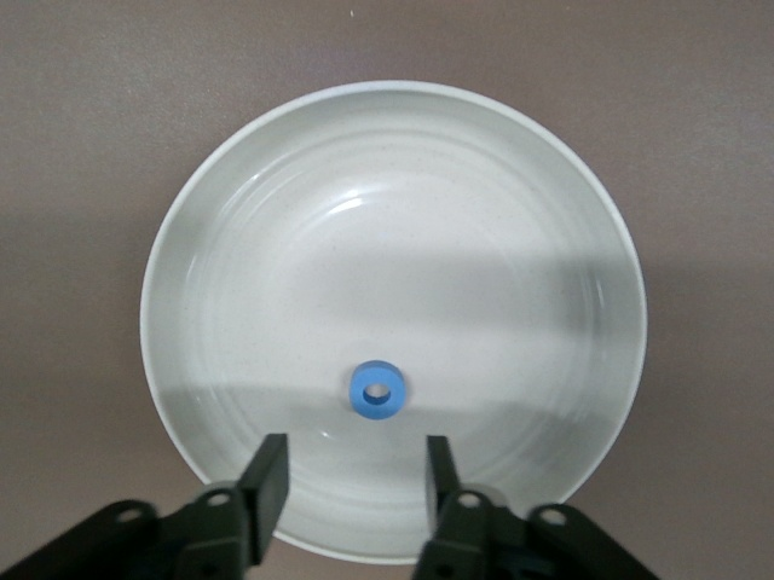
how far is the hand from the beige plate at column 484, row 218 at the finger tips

0.108m

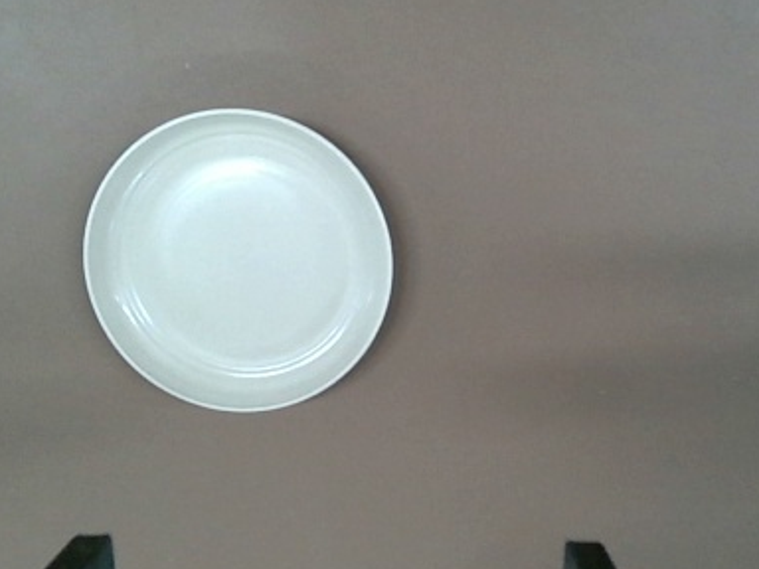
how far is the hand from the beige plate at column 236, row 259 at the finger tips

0.370m

